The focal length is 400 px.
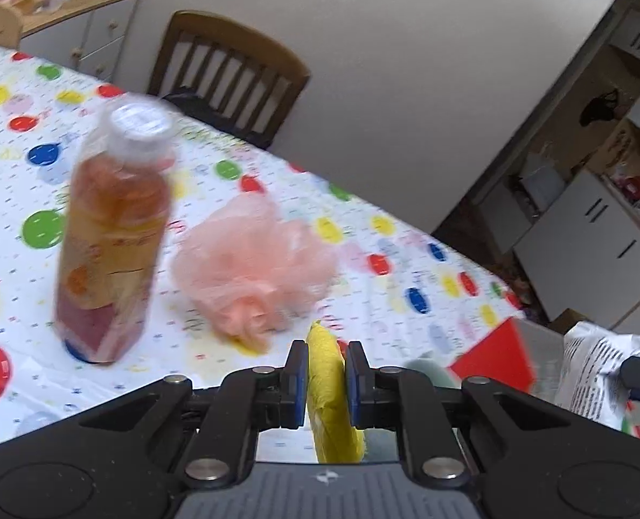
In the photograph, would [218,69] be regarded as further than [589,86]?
No

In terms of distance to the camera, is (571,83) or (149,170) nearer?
(149,170)

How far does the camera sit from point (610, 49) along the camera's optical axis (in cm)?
212.8

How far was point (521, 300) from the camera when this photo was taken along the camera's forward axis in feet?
7.90

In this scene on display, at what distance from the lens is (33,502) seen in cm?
4.2

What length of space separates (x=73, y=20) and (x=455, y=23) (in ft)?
3.30

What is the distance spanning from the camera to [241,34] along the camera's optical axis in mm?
974

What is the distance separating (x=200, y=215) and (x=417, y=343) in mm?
286

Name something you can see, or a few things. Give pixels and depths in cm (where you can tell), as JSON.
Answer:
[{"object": "peach mesh bath sponge", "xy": [252, 266]}, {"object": "wooden chair", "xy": [227, 68], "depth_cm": 106.4}, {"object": "orange drink bottle", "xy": [113, 240], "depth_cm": 18.7}]

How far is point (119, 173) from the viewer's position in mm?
174

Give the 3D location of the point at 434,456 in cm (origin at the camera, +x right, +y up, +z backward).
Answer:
(2.0, -3.4, -6.2)

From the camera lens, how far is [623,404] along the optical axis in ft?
0.52

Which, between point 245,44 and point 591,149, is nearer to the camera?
point 245,44

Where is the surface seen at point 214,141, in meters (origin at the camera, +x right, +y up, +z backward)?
(-0.148, 0.164, -0.537)

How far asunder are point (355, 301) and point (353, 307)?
11mm

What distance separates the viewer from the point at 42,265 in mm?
281

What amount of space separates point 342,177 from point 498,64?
2.113ft

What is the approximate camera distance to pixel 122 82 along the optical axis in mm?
1065
